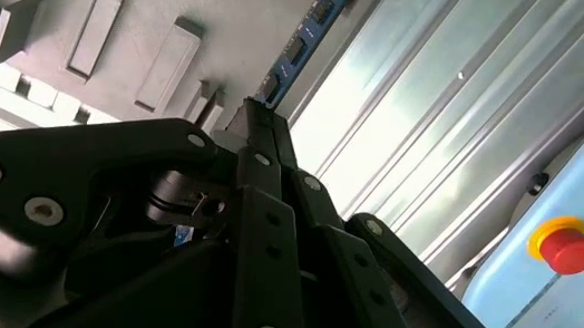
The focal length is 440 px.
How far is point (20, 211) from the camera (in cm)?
7.2
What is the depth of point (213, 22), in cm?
25.0
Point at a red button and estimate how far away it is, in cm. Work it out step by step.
Location: (562, 249)
Edge pixels: (562, 230), (562, 273)
Size in the image = 273 − 230 = 43 px
Physical size ≈ 2.8 cm
Depth = focal length × physical size ÷ size in the image = 440 × 2.8 ÷ 43 = 28.7 cm
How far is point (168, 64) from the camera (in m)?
0.253
